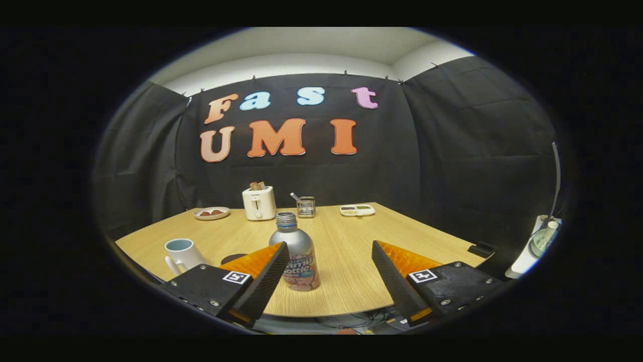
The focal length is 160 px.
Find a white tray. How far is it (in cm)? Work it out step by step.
Position in the image: (357, 210)
Opposite edges: (339, 210), (374, 210)
Apparent size = 374 - 339 = 35 px
True size ~ 17.2 cm
Depth = focal length * true size / apparent size = 160 * 17.2 / 35 = 78.6 cm
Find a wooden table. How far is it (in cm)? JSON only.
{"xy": [346, 271], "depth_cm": 30.6}
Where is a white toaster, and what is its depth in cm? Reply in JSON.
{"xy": [258, 202], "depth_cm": 71.8}
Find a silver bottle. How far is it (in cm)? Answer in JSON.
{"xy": [296, 254], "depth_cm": 21.3}
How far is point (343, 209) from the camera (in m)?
0.795
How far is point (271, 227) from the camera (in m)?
0.641
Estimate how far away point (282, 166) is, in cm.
94.5
